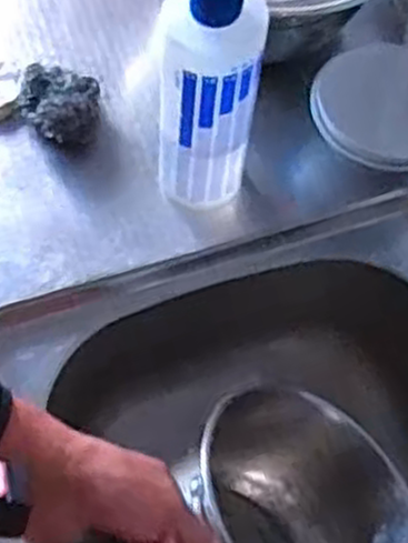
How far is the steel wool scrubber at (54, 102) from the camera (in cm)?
68.8
